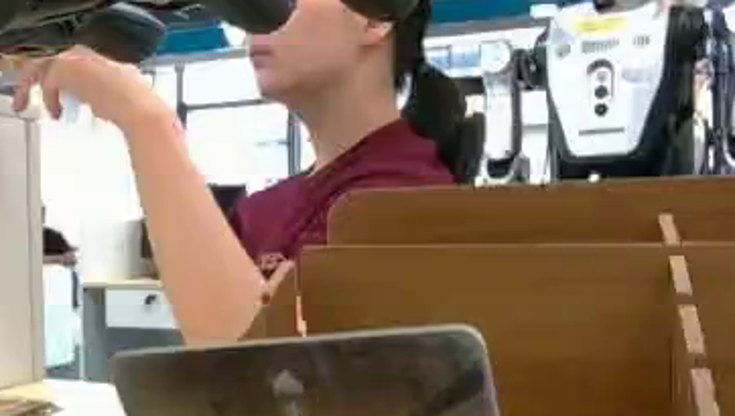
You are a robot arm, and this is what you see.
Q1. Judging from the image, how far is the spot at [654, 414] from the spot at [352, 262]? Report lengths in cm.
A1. It comes to 10.1cm.

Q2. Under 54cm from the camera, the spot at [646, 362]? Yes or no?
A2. yes

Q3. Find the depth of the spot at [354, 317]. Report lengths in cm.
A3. Depth: 28.4cm.

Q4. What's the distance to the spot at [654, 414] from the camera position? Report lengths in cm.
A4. 26.3cm.

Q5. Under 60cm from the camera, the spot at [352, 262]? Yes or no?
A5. yes

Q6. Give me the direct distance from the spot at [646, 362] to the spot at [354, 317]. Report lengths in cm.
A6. Close to 8.9cm.

